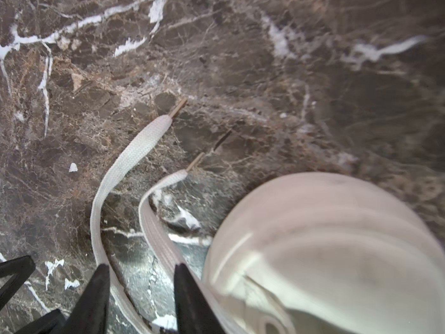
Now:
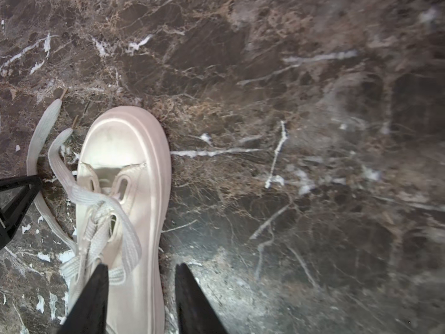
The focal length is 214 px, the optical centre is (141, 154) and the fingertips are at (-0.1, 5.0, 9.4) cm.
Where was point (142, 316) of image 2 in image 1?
out of view
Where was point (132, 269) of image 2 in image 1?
out of view
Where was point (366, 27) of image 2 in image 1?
out of view
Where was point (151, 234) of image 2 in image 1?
out of view
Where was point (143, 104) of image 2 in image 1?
[358, 169]
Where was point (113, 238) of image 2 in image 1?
out of view
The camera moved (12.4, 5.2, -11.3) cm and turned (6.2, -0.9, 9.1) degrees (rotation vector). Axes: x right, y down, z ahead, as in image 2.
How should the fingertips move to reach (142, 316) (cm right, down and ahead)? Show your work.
Match in image 1: out of view, so can't triangulate
Depth by eye ≈ 18.5 cm
Right of the camera ≈ 0.2 cm
Down from the camera ≈ 13.1 cm
Offset = (right, down, depth) - fingertips = (0.2, 13.1, 18.5) - (-0.1, 5.0, 9.4) = (0.3, 8.1, 9.1) cm
Between the fingers? no
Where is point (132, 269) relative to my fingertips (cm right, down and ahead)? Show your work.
Match in image 1: out of view, so can't triangulate
Depth by eye ≈ 17.0 cm
Right of the camera ≈ -0.7 cm
Down from the camera ≈ 8.6 cm
Offset = (right, down, depth) - fingertips = (-0.7, 8.6, 17.0) - (-0.1, 5.0, 9.4) = (-0.6, 3.6, 7.6) cm
Between the fingers? no
